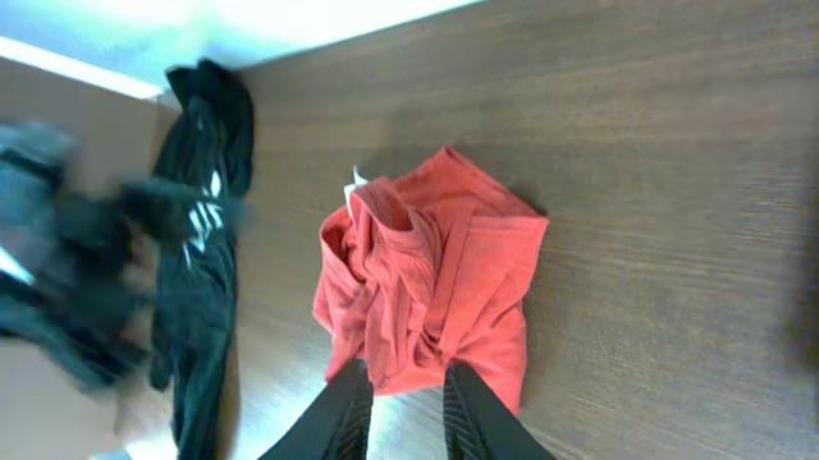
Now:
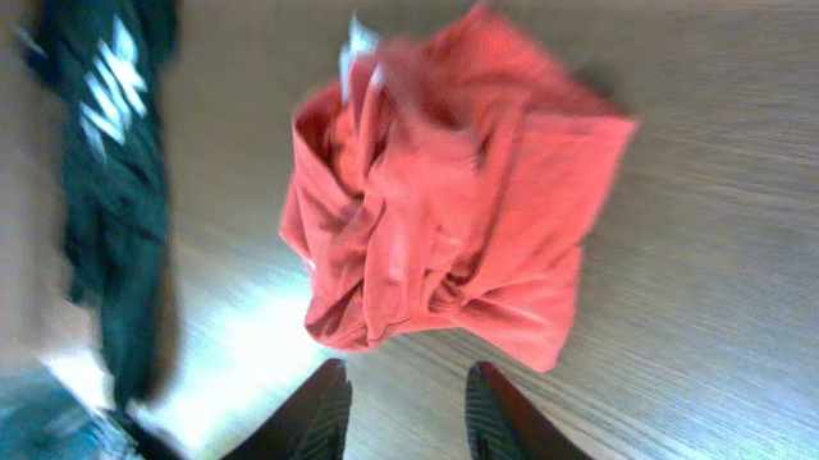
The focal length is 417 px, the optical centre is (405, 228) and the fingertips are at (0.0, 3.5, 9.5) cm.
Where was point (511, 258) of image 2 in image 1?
[465, 319]
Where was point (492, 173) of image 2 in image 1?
[450, 258]
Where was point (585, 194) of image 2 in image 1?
[511, 270]
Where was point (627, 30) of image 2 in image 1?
[539, 157]
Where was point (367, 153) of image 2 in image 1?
[363, 251]
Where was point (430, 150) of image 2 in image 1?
[395, 245]
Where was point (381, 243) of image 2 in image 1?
[376, 312]
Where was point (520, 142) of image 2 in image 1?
[468, 236]
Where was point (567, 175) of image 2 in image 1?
[498, 257]
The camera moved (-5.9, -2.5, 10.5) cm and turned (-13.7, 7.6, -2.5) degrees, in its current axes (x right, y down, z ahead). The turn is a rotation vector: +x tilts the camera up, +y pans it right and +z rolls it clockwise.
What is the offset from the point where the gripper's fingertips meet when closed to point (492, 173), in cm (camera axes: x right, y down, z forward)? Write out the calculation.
Same point in image 1: (450, 258)
Lens distortion: small
With the camera's turn undone = (450, 258) rotated by (13.7, -7.6, 2.5) degrees = (395, 158)
Disparity in x = 395 − 492 = -97 px
Pixels from centre = 395 − 405 = -10 px
Depth = (focal length × move right − pixels from centre × move ahead) ÷ disparity = (417 × (-5.9) − (-10) × 10.5) ÷ (-97) = (-2460.3 − (-105)) ÷ (-97) = -2355.3 ÷ (-97) = 24.3 cm
Right of the camera = (x − centre x) × depth ÷ focal length = (492 − 405) × 24.3 ÷ 417 = 5.1 cm
Down from the camera = (y − centre y) × depth ÷ focal length = (173 − 228) × 24.3 ÷ 417 = -3.2 cm
From the fingertips = (right, down, depth) − fingertips = (5.1, -3.2, 24.3) − (0.0, 3.5, 9.5) = (5.1, -6.7, 14.8) cm
Between the fingers? no
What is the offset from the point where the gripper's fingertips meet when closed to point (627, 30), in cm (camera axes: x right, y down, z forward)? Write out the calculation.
Same point in image 1: (539, 157)
Lens distortion: small
With the camera's turn undone = (539, 157) rotated by (13.7, -7.6, 2.5) degrees = (492, 57)
Disparity in x = 492 − 627 = -135 px
Pixels from centre = 492 − 405 = 87 px
Depth = (focal length × move right − pixels from centre × move ahead) ÷ disparity = (417 × (-5.9) − 87 × 10.5) ÷ (-135) = (-2460.3 − 913.5) ÷ (-135) = -3373.8 ÷ (-135) = 25.0 cm
Right of the camera ≈ 13.5 cm
Down from the camera ≈ -12.1 cm
From the fingertips = (right, down, depth) − fingertips = (13.5, -12.1, 25.0) − (0.0, 3.5, 9.5) = (13.5, -15.6, 15.5) cm
Between the fingers? no
